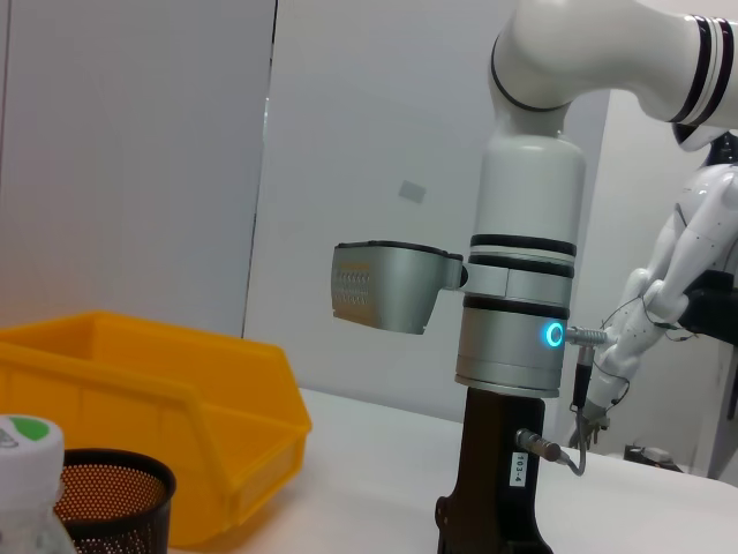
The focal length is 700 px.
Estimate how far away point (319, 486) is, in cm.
61.0
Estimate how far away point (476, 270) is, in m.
0.439
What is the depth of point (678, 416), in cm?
236.1
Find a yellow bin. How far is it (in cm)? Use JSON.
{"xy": [127, 406], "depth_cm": 46.9}
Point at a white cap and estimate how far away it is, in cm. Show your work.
Position in the image: (31, 443)
Edge pixels: (32, 417), (32, 507)
Size in pixels = 507 - 417 = 90 px
Real size: about 2.7 cm
Depth = focal length * real size / size in pixels = 700 * 2.7 / 90 = 21.0 cm
